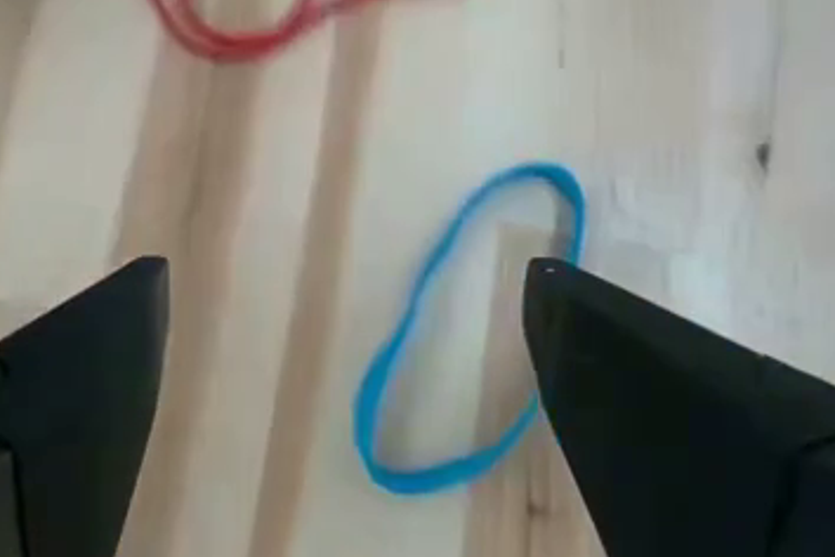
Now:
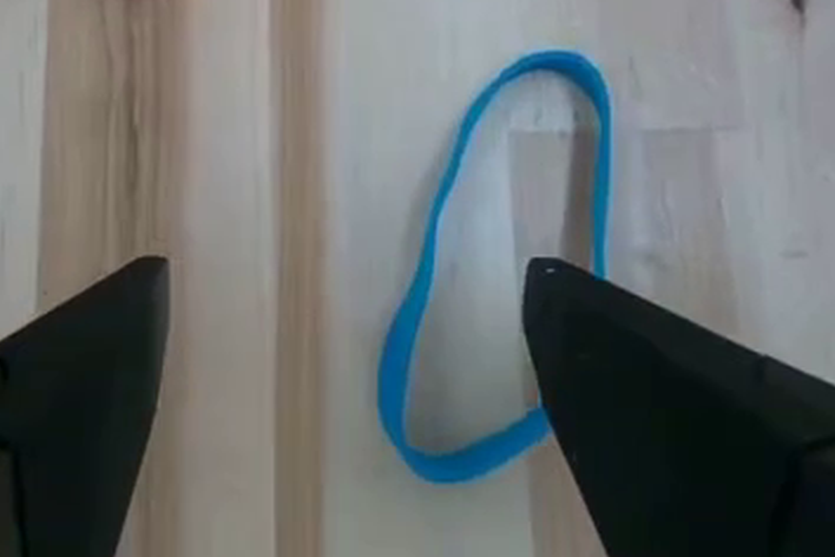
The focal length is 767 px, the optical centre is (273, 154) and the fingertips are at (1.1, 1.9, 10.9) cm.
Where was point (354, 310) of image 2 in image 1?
[349, 347]
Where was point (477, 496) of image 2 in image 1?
[424, 513]
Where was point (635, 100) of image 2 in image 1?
[611, 215]
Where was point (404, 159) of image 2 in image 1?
[411, 228]
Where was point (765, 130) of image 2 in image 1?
[717, 258]
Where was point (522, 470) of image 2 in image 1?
[464, 496]
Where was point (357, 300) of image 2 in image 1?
[353, 340]
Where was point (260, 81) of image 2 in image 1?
[308, 147]
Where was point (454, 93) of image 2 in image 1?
[462, 182]
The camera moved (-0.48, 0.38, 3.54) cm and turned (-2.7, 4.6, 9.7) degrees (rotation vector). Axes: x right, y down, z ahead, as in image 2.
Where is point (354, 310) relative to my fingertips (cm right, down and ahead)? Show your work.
Same point in image 1: (349, 347)
Lens distortion: small
With the camera's turn undone = (349, 347) rotated by (2.7, -4.6, -9.7) degrees = (315, 298)
Parallax in x = 315 - 354 = -39 px
Pixels from centre = 315 - 273 = 42 px
Depth = (focal length * move right - pixels from centre * move ahead) / parallax = (767 * (-0.48) - 42 * 3.54) / (-39) = (-368.16 - 148.68) / (-39) = -516.84 / (-39) = 13.3 cm
Right of the camera = (x - centre x) * depth / focal length = (354 - 273) * 13.3 / 767 = 1.4 cm
Down from the camera = (y - centre y) * depth / focal length = (310 - 154) * 13.3 / 767 = 2.7 cm
From the fingertips = (right, down, depth) - fingertips = (1.4, 2.7, 13.3) - (1.1, 1.9, 10.9) = (0.3, 0.8, 2.4) cm
Between the fingers? no
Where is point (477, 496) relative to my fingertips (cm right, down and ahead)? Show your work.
Same point in image 1: (424, 513)
Lens distortion: small
With the camera's turn undone = (424, 513) rotated by (2.7, -4.6, -9.7) degrees = (412, 441)
Parallax in x = 412 - 477 = -65 px
Pixels from centre = 412 - 273 = 139 px
Depth = (focal length * move right - pixels from centre * move ahead) / parallax = (767 * (-0.48) - 139 * 3.54) / (-65) = (-368.16 - 492.06) / (-65) = -860.22 / (-65) = 13.2 cm
Right of the camera = (x - centre x) * depth / focal length = (477 - 273) * 13.2 / 767 = 3.5 cm
Down from the camera = (y - centre y) * depth / focal length = (496 - 154) * 13.2 / 767 = 5.9 cm
From the fingertips = (right, down, depth) - fingertips = (3.5, 5.9, 13.2) - (1.1, 1.9, 10.9) = (2.4, 4.0, 2.3) cm
Between the fingers? no
